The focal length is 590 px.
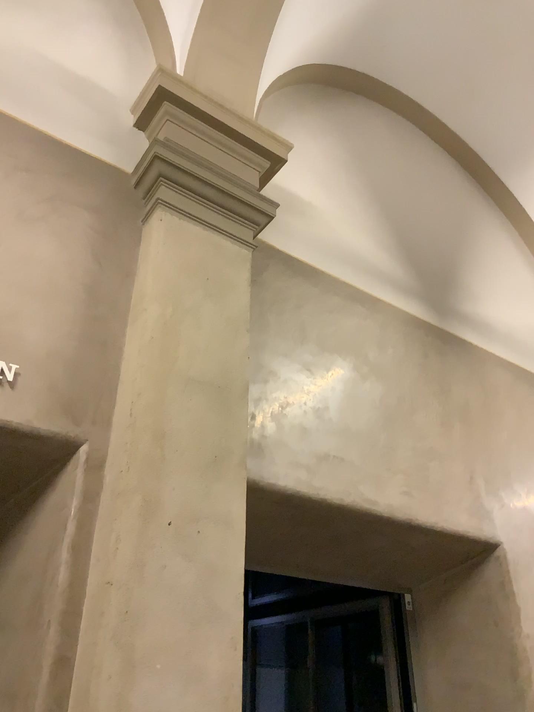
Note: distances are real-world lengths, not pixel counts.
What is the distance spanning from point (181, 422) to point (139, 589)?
64 centimetres

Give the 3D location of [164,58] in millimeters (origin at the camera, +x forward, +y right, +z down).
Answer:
(3615, -620, -1769)

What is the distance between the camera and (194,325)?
8.64 feet

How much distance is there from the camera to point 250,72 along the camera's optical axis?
3.67 m

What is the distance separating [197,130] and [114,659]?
2542mm

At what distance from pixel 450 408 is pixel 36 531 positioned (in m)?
2.63

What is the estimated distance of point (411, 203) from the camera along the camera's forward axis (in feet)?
15.7

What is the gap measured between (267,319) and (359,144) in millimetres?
2270

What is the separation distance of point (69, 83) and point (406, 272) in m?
2.50

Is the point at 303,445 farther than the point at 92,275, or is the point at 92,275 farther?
the point at 303,445

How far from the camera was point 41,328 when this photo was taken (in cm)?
237

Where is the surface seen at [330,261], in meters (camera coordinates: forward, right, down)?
(3.79, 0.42, -0.56)

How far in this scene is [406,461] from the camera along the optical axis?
335 cm

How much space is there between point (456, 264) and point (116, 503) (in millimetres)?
3620

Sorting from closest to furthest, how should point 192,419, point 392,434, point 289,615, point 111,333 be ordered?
1. point 192,419
2. point 111,333
3. point 392,434
4. point 289,615

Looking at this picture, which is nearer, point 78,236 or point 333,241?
point 78,236

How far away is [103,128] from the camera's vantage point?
3092 millimetres

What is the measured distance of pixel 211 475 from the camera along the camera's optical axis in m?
2.34

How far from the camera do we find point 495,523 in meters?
3.56

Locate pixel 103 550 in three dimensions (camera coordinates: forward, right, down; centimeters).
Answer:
(206, -57, 70)

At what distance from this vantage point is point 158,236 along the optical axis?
2.76 meters

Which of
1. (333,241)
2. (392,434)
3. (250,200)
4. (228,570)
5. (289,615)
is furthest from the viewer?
(289,615)

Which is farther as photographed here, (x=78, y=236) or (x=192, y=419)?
(x=78, y=236)
